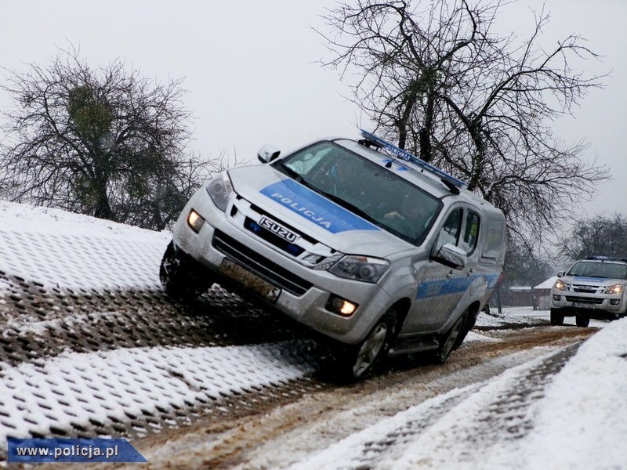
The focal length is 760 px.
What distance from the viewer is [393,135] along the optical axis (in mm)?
20594

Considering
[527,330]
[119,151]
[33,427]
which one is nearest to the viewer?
[33,427]

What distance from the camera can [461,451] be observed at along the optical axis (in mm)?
3361

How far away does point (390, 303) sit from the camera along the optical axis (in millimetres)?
6121

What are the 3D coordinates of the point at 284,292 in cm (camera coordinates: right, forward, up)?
(-22, 594, -45)

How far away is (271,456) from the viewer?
3689 millimetres

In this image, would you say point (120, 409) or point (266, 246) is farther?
point (266, 246)

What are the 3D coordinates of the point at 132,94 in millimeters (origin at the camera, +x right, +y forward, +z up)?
(-8046, 33750, 6265)

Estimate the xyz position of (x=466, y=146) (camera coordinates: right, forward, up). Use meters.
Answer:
(4.17, 20.64, 2.42)

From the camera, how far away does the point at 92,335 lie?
551cm

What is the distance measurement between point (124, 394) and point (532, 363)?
315 centimetres

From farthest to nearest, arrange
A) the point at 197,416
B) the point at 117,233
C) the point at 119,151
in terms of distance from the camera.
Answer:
the point at 119,151 → the point at 117,233 → the point at 197,416

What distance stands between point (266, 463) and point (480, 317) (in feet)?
64.4

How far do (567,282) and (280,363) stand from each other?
50.9 ft

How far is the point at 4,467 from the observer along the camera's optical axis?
3264 millimetres

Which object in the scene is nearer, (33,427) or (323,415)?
(33,427)

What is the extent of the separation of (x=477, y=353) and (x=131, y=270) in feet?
16.1

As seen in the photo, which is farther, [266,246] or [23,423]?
[266,246]

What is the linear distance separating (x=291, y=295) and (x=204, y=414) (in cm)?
148

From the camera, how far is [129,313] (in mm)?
6320

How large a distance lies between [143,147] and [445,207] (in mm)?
26224

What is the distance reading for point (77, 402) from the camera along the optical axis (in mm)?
4246

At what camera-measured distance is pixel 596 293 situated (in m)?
19.6
